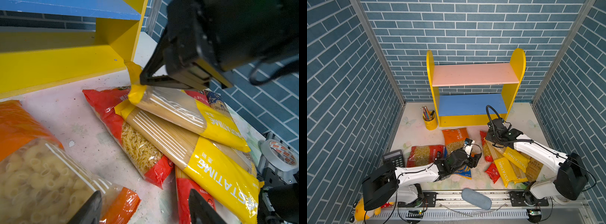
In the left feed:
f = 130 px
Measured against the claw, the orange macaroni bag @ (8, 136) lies left.
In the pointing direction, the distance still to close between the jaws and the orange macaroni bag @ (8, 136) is 0.062 m.
